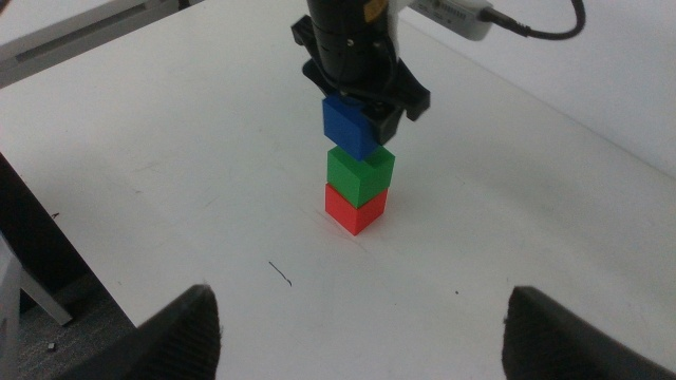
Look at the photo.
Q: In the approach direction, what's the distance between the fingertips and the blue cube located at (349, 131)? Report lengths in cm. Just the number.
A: 30.6
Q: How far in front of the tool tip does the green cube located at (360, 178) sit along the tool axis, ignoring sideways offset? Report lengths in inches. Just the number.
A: 13.2
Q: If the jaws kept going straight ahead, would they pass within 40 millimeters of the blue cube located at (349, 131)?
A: yes
